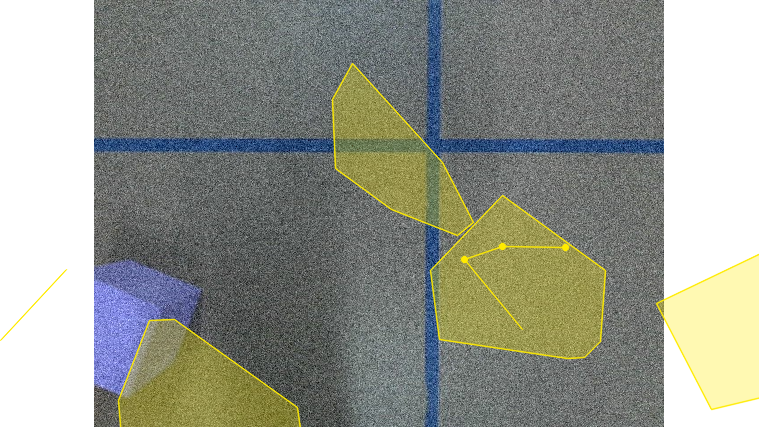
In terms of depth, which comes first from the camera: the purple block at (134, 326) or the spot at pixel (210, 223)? The purple block at (134, 326).
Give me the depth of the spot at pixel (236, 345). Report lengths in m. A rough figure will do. 0.32 metres.
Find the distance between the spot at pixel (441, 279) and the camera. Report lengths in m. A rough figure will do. 0.32 metres.
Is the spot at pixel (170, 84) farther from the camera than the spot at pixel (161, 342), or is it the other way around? The spot at pixel (170, 84).
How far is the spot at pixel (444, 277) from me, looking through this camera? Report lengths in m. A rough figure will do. 0.32 metres.
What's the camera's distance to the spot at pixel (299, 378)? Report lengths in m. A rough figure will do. 0.32 metres.
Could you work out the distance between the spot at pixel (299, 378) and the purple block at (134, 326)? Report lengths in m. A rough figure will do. 0.13 metres.
